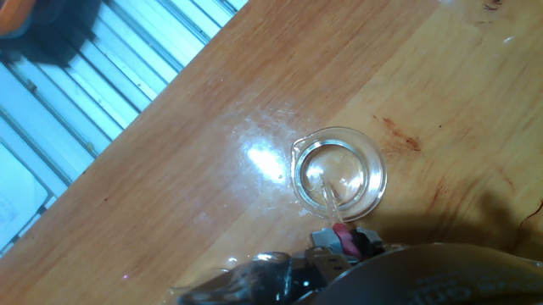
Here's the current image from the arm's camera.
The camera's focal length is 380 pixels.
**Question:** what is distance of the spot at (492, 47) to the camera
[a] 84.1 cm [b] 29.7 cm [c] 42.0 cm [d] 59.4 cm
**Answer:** c

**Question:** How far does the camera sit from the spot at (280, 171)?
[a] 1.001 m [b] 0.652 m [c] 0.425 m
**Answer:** c

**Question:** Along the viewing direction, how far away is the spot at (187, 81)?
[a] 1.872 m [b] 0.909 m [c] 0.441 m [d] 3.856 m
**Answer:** c

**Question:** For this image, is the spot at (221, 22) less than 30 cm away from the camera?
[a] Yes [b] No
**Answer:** b

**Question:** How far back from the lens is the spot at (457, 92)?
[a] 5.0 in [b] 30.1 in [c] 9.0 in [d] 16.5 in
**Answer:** d

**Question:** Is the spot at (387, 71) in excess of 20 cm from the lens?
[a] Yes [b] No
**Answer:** a

